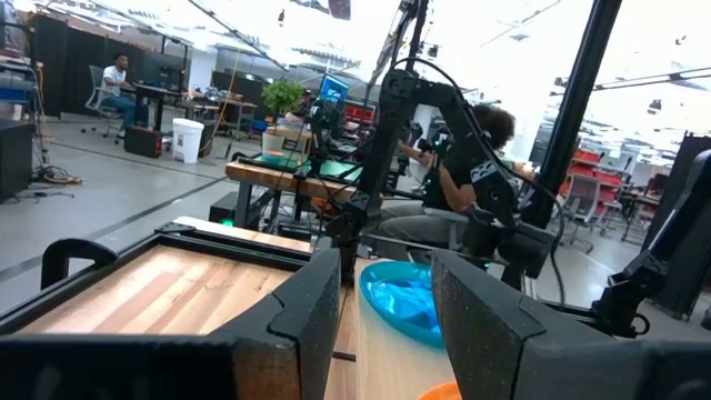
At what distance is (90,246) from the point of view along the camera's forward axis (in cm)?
56.4

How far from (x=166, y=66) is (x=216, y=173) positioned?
6.231 ft

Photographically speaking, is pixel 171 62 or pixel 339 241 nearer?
pixel 339 241

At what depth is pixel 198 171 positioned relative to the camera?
16.605 ft

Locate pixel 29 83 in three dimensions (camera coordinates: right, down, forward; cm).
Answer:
(-329.5, -119.3, 357.1)

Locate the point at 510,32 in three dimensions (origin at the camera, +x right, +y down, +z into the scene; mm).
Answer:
(1946, -2167, 4547)

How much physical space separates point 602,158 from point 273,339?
596.5 centimetres

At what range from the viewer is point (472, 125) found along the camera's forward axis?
0.61 meters

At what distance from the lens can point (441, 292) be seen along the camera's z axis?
3.76 inches

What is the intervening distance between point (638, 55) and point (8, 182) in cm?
624.7

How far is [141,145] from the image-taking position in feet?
16.59

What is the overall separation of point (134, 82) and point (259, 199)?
15.075 ft

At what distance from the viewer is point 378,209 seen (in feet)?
2.38

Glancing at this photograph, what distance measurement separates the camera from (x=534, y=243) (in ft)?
1.87

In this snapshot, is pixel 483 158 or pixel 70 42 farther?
pixel 70 42

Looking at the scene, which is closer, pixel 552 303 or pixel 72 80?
pixel 552 303

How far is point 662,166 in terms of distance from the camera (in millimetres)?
4758
